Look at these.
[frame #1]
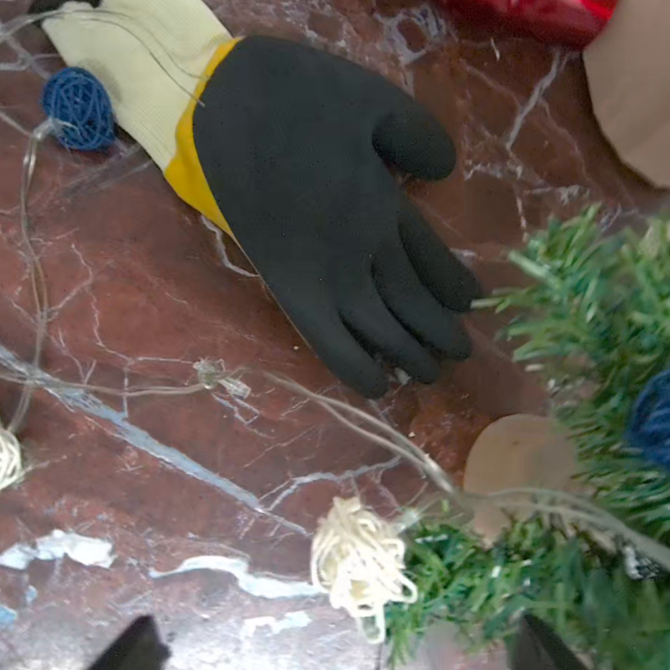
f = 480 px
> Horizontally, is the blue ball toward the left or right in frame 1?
left
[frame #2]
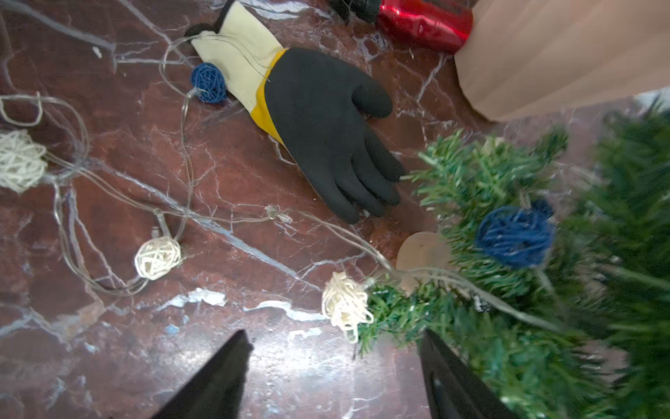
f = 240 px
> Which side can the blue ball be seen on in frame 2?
left
